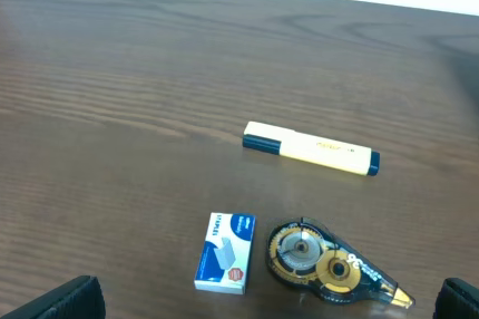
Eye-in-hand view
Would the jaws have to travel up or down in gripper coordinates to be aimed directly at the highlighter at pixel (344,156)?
down
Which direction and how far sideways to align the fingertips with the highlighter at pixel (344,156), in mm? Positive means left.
-66
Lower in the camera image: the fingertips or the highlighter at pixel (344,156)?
the fingertips
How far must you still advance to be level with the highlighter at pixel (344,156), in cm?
20.5
